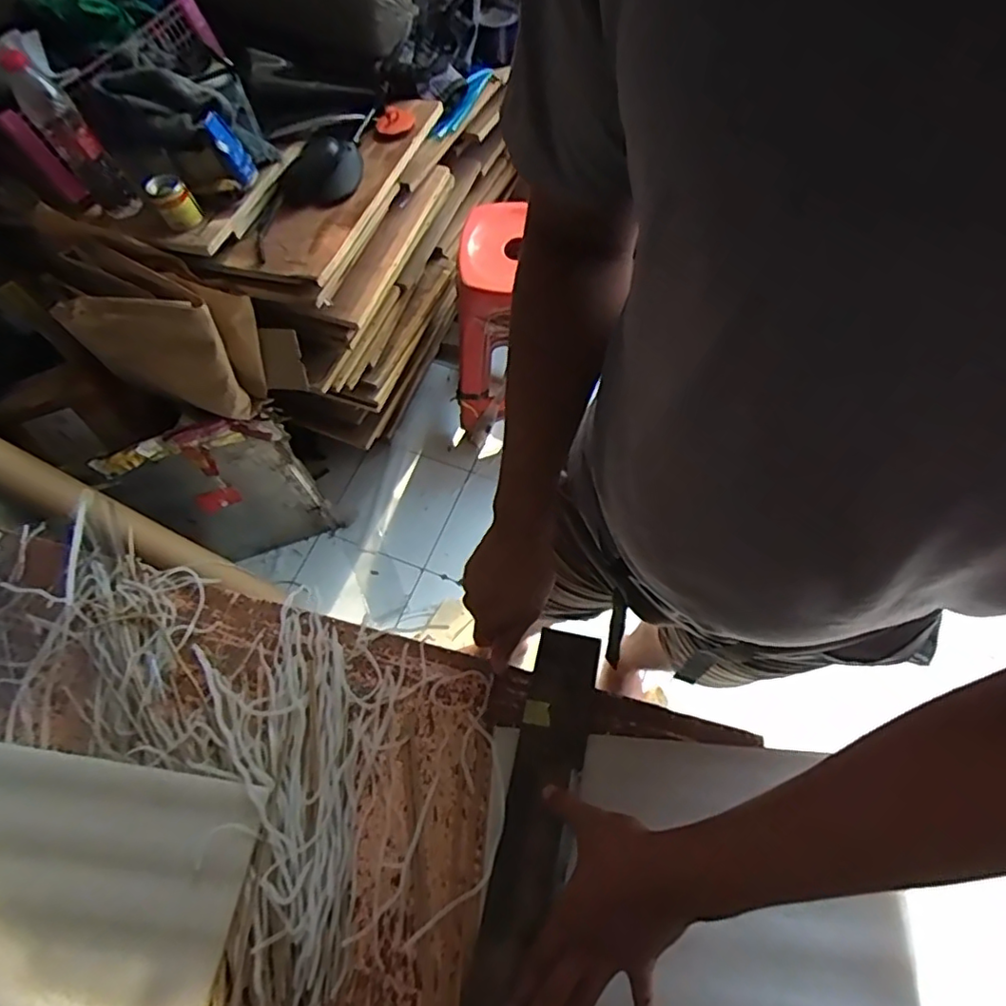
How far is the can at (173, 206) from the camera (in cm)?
95.2
